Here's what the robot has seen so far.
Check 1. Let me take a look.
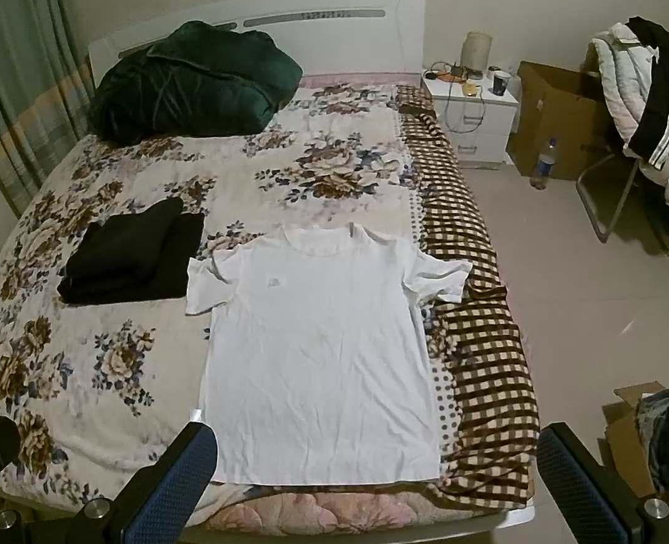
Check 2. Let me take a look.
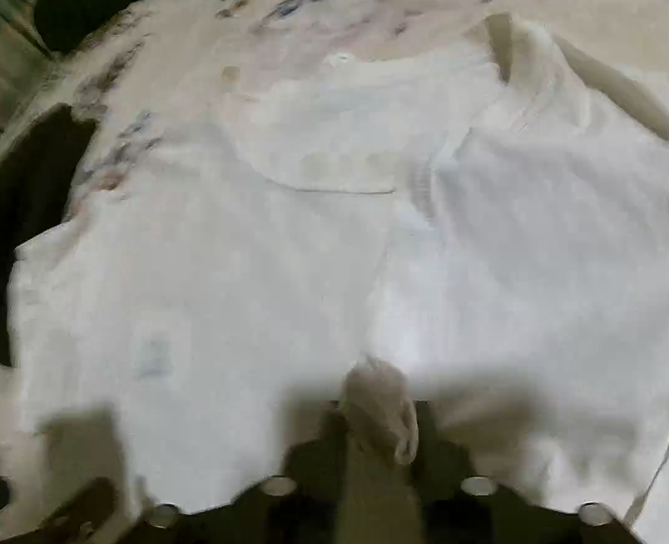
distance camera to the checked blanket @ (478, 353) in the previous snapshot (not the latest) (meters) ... 0.71
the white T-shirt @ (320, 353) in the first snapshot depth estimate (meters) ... 0.74
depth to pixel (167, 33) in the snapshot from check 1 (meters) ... 1.50
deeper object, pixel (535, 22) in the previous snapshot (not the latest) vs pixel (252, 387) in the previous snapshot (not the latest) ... pixel (535, 22) in the previous snapshot (not the latest)
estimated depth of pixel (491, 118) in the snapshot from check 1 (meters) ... 1.59
